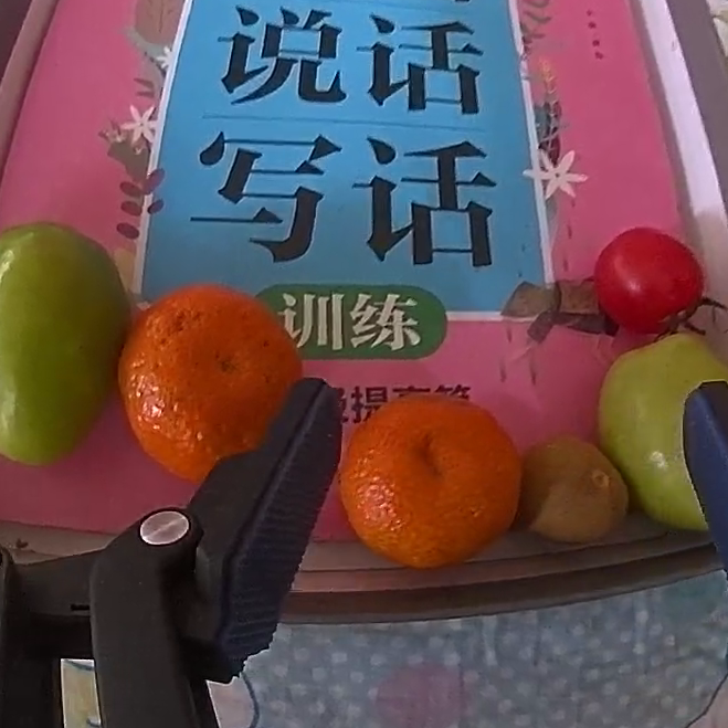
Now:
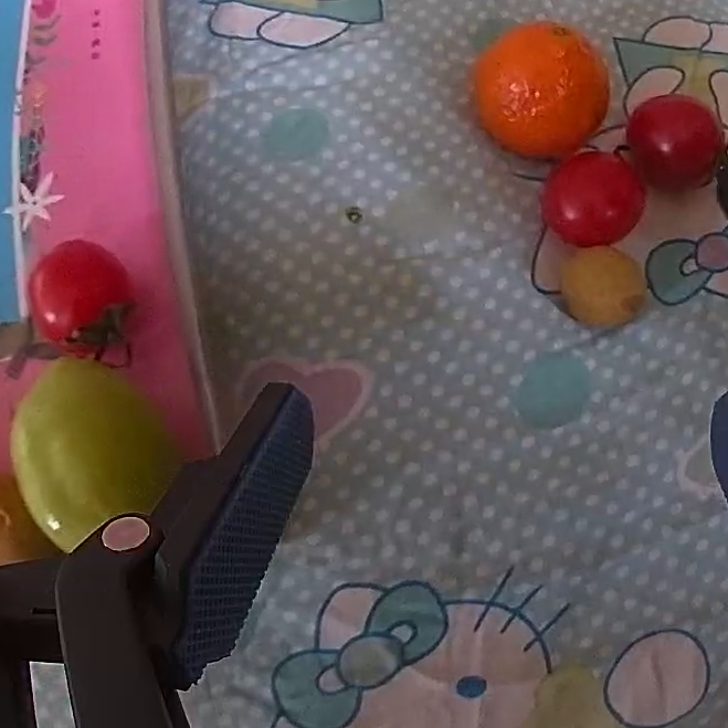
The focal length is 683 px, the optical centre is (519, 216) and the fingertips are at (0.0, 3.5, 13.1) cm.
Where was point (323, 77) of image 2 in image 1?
out of view
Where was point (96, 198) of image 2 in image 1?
[631, 191]
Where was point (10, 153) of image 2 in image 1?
[524, 115]
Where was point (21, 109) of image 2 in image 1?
[528, 76]
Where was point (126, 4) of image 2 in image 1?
[621, 18]
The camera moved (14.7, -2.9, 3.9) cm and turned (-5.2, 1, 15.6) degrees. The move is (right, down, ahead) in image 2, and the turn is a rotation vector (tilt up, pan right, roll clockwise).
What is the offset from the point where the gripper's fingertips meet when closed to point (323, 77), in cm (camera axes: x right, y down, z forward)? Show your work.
Same point in image 1: out of view, so can't triangulate
Depth by eye ≈ 21.3 cm
Right of the camera ≈ -6.4 cm
Down from the camera ≈ -4.5 cm
Offset = (right, down, depth) − fingertips = (-6.4, -4.5, 21.3) − (0.0, 3.5, 13.1) = (-6.4, -8.0, 8.2) cm
Between the fingers? no
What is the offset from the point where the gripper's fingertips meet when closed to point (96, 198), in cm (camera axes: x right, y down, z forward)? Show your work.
Same point in image 1: (631, 191)
Lens distortion: too large to triangulate
Depth by eye ≈ 17.3 cm
Right of the camera ≈ -12.4 cm
Down from the camera ≈ -0.5 cm
Offset = (right, down, depth) − fingertips = (-12.4, -0.5, 17.3) − (0.0, 3.5, 13.1) = (-12.4, -4.0, 4.2) cm
Between the fingers? no
